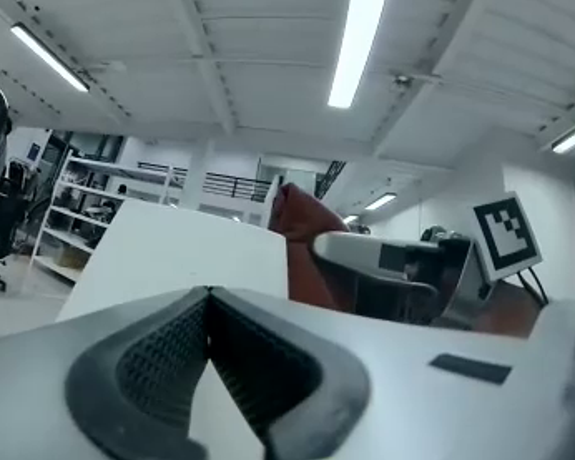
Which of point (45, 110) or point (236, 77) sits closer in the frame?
point (236, 77)

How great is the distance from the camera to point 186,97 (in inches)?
108.58

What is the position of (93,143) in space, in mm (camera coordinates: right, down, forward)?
(-4303, -1821, 4256)

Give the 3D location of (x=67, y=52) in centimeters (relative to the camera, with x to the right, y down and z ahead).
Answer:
(-256.0, -209.3, 170.7)

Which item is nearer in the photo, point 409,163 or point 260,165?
point 409,163

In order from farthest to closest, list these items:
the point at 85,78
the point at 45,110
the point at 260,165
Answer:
the point at 260,165
the point at 45,110
the point at 85,78

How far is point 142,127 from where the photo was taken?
3361mm

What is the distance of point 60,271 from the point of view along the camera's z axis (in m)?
2.578

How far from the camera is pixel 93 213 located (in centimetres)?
288.6

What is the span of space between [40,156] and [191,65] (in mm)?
4670

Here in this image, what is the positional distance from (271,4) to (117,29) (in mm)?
1611

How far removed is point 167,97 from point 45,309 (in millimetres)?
3027

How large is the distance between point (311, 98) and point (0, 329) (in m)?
3.711

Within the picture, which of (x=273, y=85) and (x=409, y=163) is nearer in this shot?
(x=273, y=85)

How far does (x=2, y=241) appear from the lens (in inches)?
55.35

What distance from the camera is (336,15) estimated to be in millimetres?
1539

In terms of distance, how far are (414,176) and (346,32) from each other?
3.519m

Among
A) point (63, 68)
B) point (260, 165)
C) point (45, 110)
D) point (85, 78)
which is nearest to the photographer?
point (63, 68)

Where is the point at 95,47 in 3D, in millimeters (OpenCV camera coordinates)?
(-2054, -2018, 1730)

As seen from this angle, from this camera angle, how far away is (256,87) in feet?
8.211

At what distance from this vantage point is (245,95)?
267.5 centimetres

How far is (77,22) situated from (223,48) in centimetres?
164.3

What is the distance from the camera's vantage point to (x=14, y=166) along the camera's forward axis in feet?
10.772
